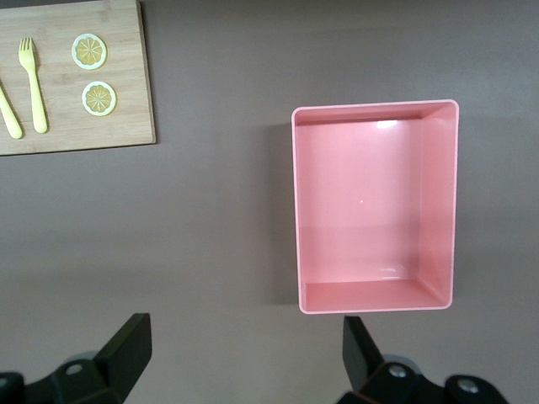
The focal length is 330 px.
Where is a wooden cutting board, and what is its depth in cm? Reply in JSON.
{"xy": [126, 93], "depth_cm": 56.6}
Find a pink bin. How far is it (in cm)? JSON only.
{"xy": [370, 210], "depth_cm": 59.3}
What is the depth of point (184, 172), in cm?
59.4
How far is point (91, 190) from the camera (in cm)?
60.4
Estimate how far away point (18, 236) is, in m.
0.62
